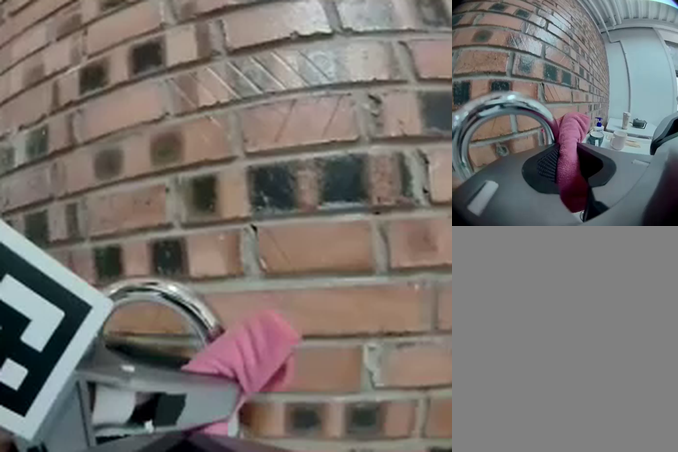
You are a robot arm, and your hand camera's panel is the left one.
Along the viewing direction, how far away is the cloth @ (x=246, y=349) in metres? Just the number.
0.190
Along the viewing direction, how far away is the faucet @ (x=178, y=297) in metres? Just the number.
0.223
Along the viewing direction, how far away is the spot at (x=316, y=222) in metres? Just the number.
0.284
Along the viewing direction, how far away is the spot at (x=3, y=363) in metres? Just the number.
0.076
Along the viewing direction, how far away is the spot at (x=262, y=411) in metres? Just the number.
0.282
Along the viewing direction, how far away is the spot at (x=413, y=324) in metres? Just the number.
0.257
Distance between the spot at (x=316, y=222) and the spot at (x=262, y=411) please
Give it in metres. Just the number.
0.209
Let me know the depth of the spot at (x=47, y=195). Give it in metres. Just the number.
0.359
